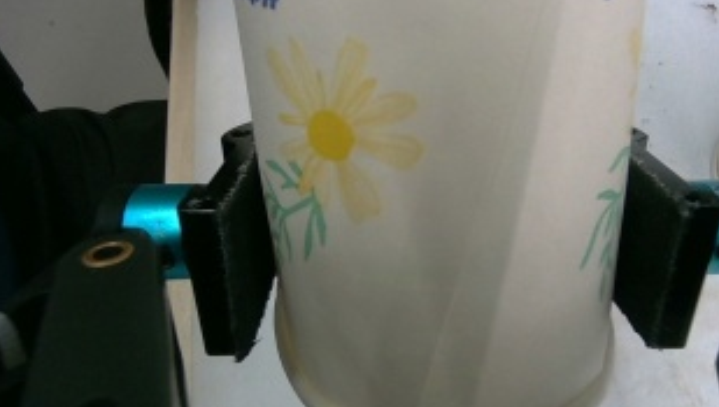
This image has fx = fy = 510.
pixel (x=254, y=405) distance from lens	7 in
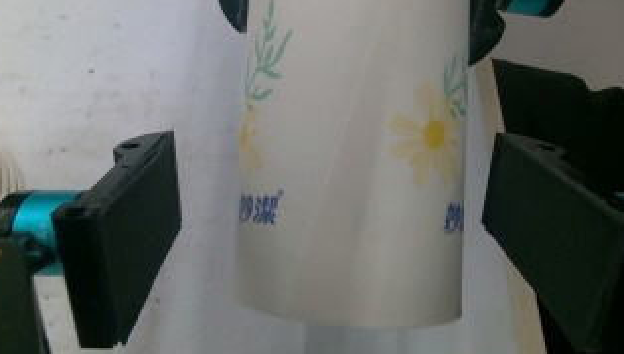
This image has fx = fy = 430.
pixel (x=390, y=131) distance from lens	3 in
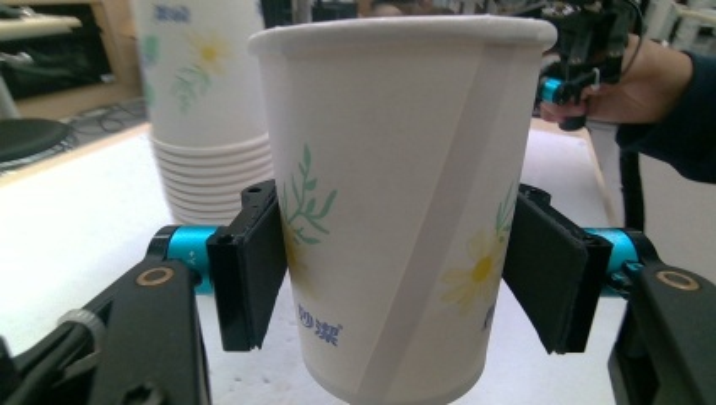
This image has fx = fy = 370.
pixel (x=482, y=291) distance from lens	3 in
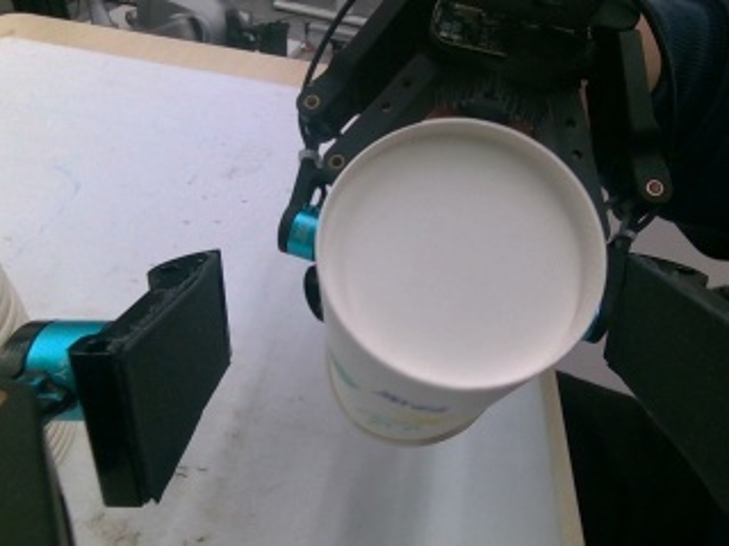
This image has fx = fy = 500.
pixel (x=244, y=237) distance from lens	13 in
